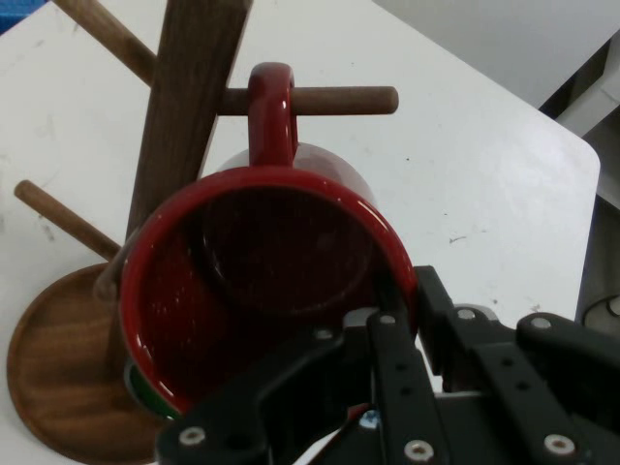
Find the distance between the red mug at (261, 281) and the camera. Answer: 9.8 inches
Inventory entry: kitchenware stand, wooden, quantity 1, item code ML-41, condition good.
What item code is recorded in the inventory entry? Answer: ML-41
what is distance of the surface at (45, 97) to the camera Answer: 20.0 inches
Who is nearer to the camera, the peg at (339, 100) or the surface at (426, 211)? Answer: the peg at (339, 100)
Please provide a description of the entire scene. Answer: A black robotic gripper holds the rim of a red mug whose handle is looped over a peg of a wooden mug tree. The mug tree has a round wooden base and stands on a white tabletop with a few scuffs and marks. Part of the floor and a pale surface are visible beyond the edge of the table.
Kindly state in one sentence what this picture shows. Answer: The picture shows a close view of a red mug at a wooden mug rack, with a black gripper at its rim above a white table.
